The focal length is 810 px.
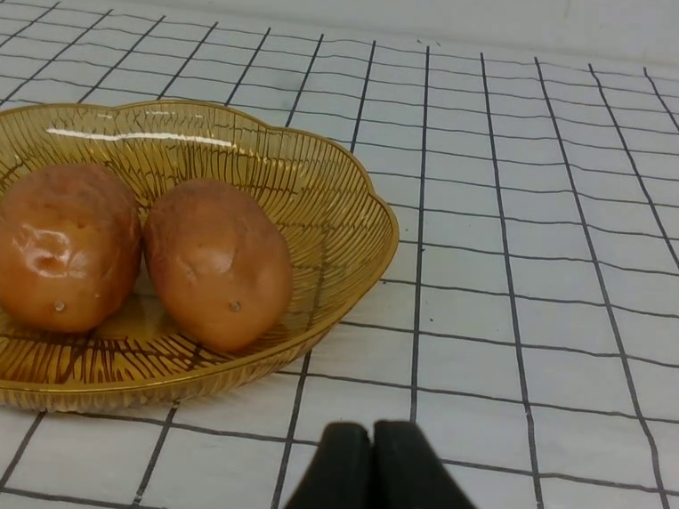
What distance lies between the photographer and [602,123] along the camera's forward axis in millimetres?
618

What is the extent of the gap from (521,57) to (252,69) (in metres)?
0.245

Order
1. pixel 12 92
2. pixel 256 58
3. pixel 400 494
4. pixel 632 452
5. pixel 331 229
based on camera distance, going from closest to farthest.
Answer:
pixel 400 494 → pixel 632 452 → pixel 331 229 → pixel 12 92 → pixel 256 58

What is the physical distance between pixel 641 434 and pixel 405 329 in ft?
0.372

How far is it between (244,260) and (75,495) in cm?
10.8

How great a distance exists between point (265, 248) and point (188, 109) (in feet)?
0.573

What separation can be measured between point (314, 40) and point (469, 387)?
17.81 inches

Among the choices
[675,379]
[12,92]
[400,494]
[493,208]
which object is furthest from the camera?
[12,92]

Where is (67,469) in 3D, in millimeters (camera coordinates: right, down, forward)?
(-101, 80, 299)

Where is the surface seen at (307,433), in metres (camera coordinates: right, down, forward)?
(-0.013, 0.072, 0.322)

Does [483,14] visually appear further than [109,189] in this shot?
Yes

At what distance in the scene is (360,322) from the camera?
1.270ft

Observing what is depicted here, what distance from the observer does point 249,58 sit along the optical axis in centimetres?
67.1

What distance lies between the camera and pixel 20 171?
0.451 m

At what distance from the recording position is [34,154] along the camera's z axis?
456 mm

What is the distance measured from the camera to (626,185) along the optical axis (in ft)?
1.749

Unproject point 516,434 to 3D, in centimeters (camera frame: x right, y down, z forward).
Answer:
(7.3, 7.5, 33.2)

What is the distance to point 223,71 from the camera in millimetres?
643

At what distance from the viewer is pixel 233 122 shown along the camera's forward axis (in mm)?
475

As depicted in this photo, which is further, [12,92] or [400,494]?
[12,92]

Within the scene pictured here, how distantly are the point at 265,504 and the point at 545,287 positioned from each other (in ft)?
0.667

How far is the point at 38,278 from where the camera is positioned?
32.4cm
